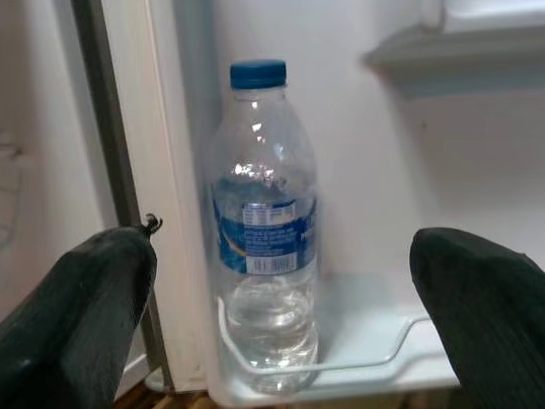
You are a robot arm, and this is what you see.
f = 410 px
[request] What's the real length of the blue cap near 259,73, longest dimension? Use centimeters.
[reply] I'd say 2.7 cm.
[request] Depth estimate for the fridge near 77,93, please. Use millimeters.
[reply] 315 mm from the camera.
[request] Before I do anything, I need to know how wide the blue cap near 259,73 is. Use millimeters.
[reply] Approximately 14 mm.
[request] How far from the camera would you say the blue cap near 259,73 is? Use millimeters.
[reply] 197 mm from the camera.
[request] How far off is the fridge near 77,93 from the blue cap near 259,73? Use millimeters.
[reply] Estimated: 182 mm.
